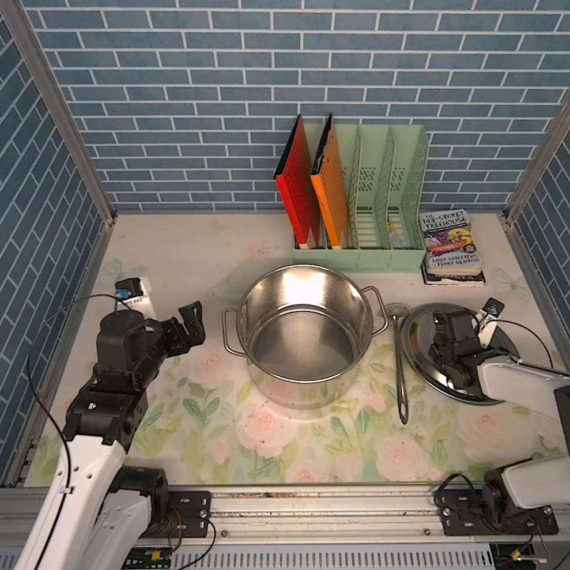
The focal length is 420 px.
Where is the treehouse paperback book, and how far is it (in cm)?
(450, 250), 108.9 cm
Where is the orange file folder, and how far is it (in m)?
(325, 173), 0.905 m
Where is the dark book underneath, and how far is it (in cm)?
(478, 277), 106.8 cm
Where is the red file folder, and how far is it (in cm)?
(293, 175), 90.2 cm
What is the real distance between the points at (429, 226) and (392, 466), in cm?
61.6
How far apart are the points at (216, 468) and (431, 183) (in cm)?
88.8
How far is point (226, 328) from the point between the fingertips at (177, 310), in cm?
9.6
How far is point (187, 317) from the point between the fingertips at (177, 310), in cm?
9.6
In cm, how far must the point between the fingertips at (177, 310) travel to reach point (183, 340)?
11.0
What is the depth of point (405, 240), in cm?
117.0
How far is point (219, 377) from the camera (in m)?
0.915
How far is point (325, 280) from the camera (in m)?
0.821
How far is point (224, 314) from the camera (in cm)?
82.0
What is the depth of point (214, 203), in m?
1.254
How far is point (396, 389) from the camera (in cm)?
89.7
